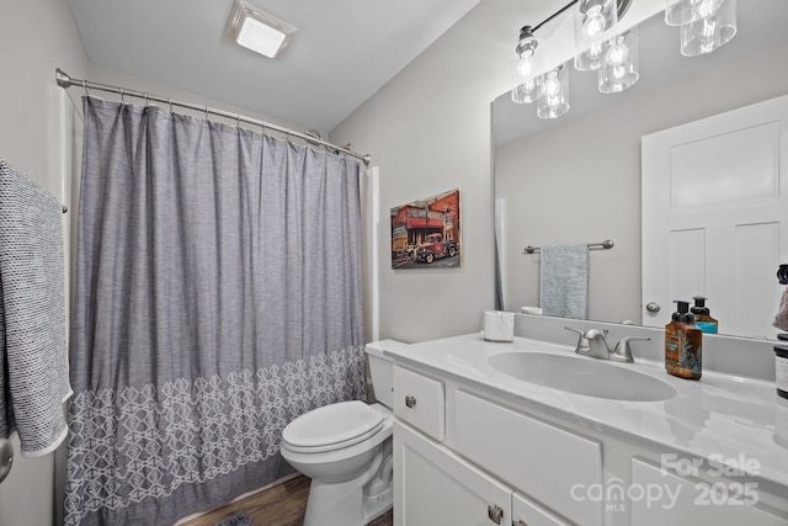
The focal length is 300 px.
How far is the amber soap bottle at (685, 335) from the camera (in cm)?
76.8
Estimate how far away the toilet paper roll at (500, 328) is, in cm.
120.6
